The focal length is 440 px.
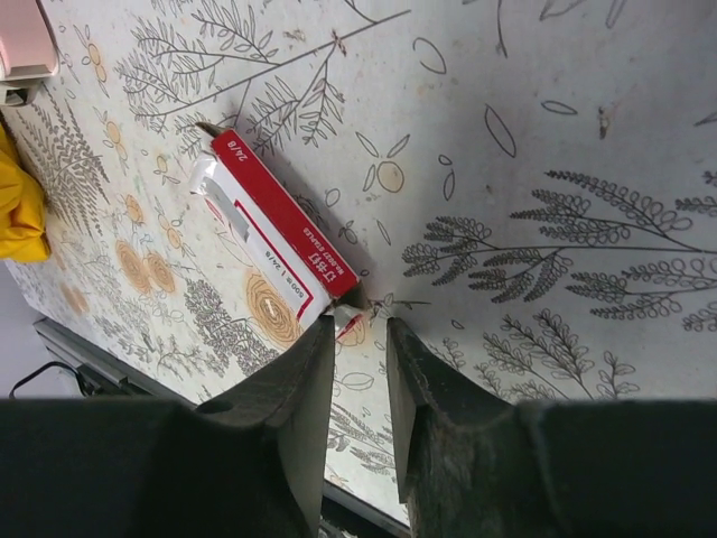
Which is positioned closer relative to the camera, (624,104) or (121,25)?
(624,104)

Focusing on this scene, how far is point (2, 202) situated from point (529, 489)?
39.0 cm

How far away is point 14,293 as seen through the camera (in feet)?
2.161

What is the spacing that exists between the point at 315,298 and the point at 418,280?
1.29 inches

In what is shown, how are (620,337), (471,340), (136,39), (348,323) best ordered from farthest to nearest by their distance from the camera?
(136,39) > (348,323) > (471,340) > (620,337)

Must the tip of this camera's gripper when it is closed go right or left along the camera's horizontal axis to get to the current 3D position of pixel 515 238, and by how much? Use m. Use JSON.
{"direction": "right", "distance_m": 0.039}

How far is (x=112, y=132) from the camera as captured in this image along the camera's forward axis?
0.223m

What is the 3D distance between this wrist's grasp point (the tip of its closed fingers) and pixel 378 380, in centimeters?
3.3

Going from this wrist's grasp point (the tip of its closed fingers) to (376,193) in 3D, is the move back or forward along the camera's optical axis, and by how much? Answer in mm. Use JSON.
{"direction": "back", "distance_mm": 18}

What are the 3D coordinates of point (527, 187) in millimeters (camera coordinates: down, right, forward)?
(-20, 38, 102)

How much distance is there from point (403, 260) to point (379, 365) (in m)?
0.051

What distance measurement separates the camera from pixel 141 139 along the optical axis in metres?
0.208

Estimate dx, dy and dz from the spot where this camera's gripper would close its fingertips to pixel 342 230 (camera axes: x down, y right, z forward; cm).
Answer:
(-3.3, -0.6, -0.2)

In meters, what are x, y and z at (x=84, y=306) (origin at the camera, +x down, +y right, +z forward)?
(0.032, -0.270, 0.422)

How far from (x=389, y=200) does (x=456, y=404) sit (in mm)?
70

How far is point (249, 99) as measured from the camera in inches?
5.84

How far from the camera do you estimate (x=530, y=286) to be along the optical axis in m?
0.113

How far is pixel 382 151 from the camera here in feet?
0.405

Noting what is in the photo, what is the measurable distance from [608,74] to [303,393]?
3.33 inches

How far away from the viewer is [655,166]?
84mm

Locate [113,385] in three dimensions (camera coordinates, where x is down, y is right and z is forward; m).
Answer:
(0.123, -0.275, 0.481)

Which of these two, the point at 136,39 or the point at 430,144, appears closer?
the point at 430,144

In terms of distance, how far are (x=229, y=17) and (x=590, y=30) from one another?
108mm

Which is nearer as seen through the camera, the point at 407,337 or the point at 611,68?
the point at 611,68

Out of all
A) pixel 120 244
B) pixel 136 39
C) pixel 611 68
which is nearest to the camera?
pixel 611 68

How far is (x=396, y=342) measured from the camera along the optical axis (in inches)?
4.68

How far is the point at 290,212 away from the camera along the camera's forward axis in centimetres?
14.2
